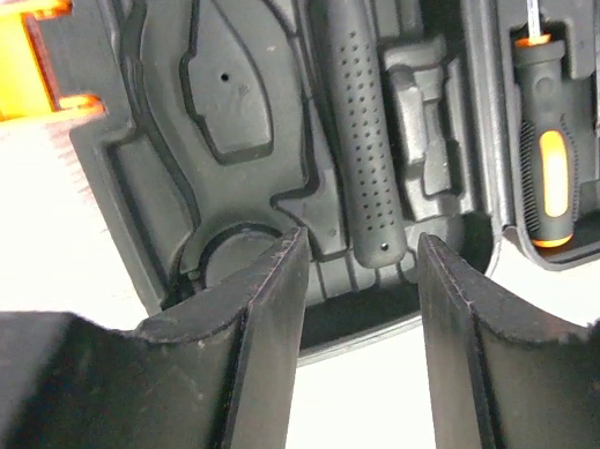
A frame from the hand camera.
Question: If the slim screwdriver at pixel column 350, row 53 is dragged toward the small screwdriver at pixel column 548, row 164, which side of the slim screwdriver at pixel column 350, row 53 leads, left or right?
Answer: right

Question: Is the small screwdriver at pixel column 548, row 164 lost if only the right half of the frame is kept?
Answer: no

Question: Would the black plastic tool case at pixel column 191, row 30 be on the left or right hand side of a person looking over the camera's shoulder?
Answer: left

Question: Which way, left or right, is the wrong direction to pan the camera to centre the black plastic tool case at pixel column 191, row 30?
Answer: right

